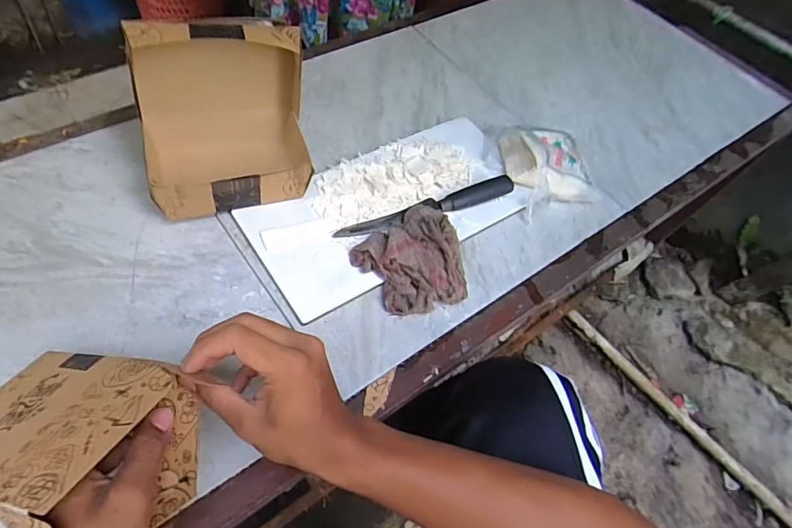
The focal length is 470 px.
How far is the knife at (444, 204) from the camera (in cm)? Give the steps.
Edges: (334, 238), (512, 180)
Physical span parallel to the image plane ≈ 24.0 cm
Span in pixels = √((512 − 334)² + (238 − 180)²) = 187 px
Distance from the camera = focal length × physical span ÷ span in pixels = 470 × 24.0 ÷ 187 = 60.3 cm
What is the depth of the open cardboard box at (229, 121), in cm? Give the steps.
Edges: (210, 23), (209, 216)
Physical span parallel to the image plane ≈ 22.2 cm
Span in pixels = √((210 − 209)² + (216 − 23)²) = 193 px
Distance from the camera = focal length × physical span ÷ span in pixels = 470 × 22.2 ÷ 193 = 54.1 cm
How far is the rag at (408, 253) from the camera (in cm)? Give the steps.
Edges: (361, 272), (446, 214)
Physical span parallel to the image plane ≈ 12.2 cm
Span in pixels = √((446 − 361)² + (272 − 214)²) = 103 px
Distance from the camera = focal length × physical span ÷ span in pixels = 470 × 12.2 ÷ 103 = 55.7 cm
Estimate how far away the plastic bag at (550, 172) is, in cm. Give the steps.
Edges: (489, 128), (531, 219)
Physical span parallel to the image plane ≈ 14.2 cm
Span in pixels = √((531 − 489)² + (219 − 128)²) = 100 px
Distance from the camera = focal length × physical span ÷ span in pixels = 470 × 14.2 ÷ 100 = 66.7 cm
